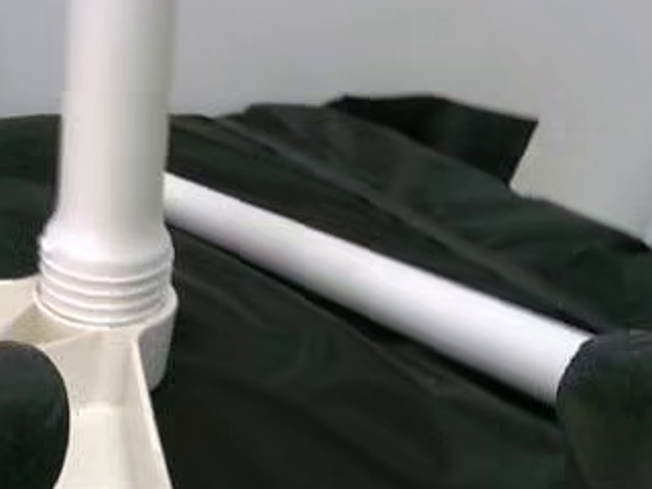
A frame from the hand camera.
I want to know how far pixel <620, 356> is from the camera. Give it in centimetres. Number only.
9.5
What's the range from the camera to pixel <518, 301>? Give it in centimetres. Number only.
42.3
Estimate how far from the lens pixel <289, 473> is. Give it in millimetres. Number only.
299
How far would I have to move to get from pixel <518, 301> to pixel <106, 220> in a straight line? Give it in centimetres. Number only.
22.3
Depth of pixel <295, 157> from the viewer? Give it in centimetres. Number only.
59.0
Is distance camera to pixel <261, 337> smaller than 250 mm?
No
